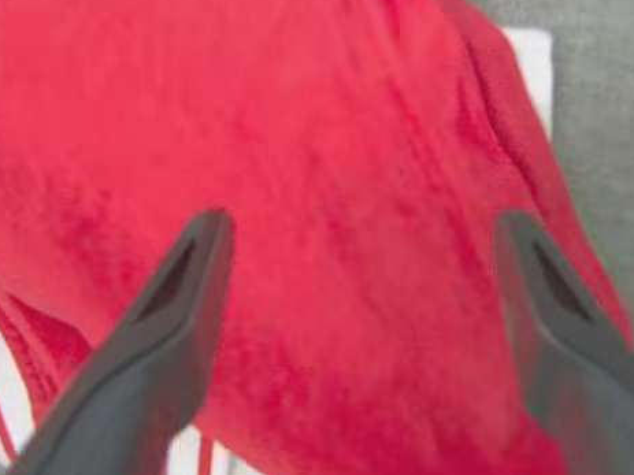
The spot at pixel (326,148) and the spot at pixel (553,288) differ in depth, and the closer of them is the spot at pixel (553,288).
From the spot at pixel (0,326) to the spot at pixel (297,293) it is 9.8 cm.
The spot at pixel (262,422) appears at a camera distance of 17.3 cm.
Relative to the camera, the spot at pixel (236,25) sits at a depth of 16.3 cm.
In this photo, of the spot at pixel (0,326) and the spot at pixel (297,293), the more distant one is the spot at pixel (0,326).
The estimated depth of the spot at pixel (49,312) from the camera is 18.8 cm.
